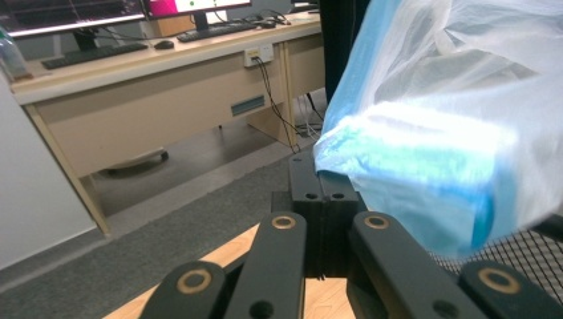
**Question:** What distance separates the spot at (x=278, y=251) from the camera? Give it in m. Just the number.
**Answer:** 0.06

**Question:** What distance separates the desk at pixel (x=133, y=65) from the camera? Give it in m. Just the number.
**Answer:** 1.19

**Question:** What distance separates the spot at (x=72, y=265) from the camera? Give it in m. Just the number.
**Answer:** 1.23

